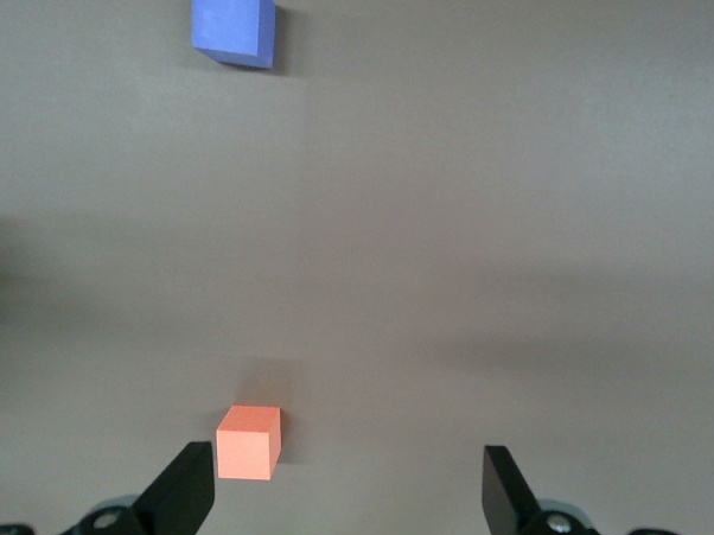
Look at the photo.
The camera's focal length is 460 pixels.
- Tell me how the hand must move, in its own frame, to be at the blue block at (233, 30). [centimeters] Number only. Count right and down and forward as positive.
= [-12.1, -26.0, 27.8]
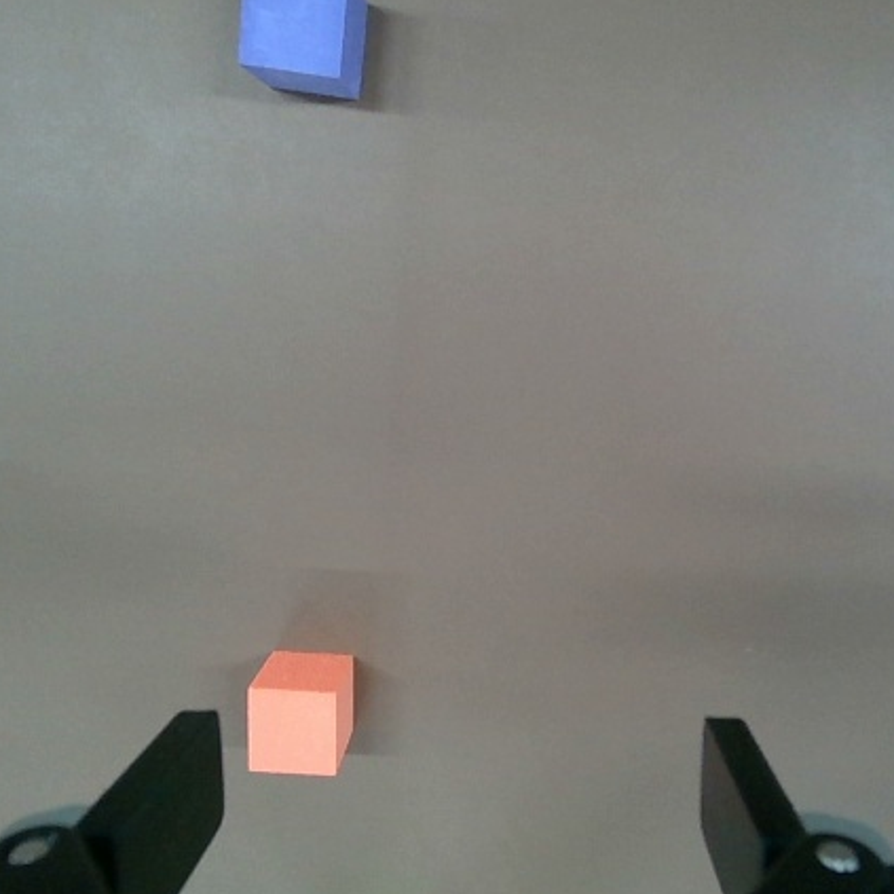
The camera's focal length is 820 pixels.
- Tell me how the hand must move, in its own frame, to be at the sky-blue block at (303, 9). [centimeters] Number only. Positive means right and down and forward.
= [-11.2, -26.7, 33.7]
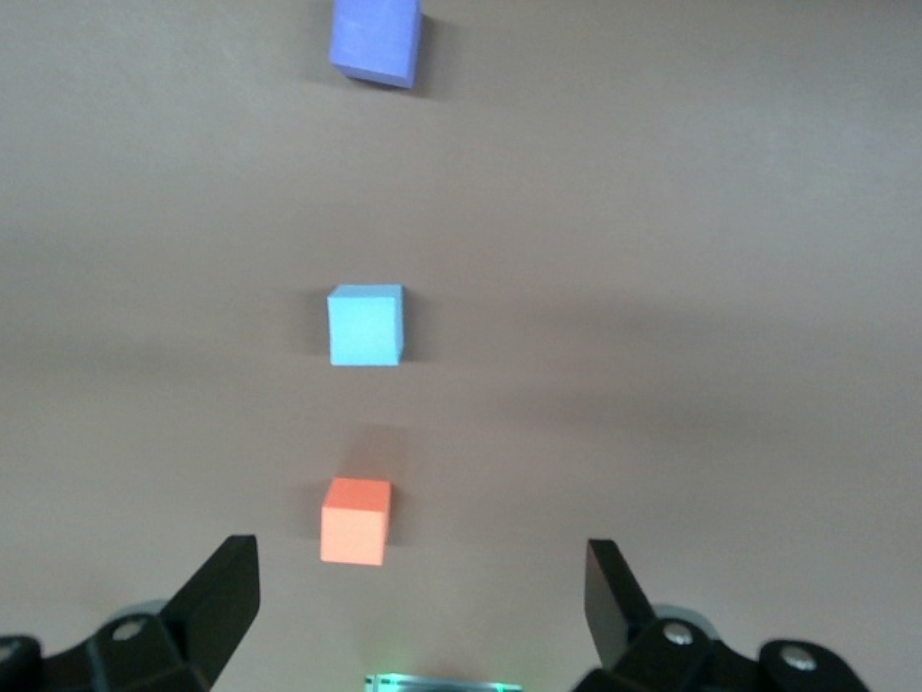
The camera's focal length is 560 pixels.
- Tell me how the hand must move, in its own frame, to be at the blue block at (376, 32). [centimeters] Number only. Use signs: + is right and down and forward.
= [-5.3, -26.8, 28.9]
